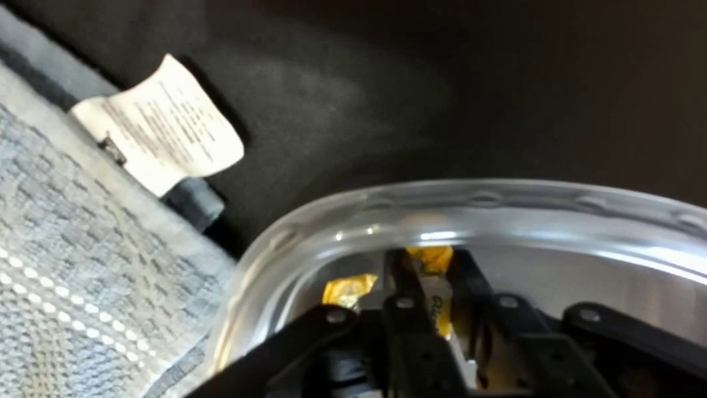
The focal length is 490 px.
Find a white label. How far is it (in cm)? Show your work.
Pixel: (159, 125)
Edge pixels: (118, 162), (206, 93)
Apparent size = √((206 − 118)² + (162 − 93)²) = 112 px
True size ≈ 3.2 cm
Depth = focal length × true size ÷ apparent size = 490 × 3.2 ÷ 112 = 14.0 cm
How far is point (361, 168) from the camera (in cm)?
16.2
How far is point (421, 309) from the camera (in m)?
0.13
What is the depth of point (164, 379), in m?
0.19
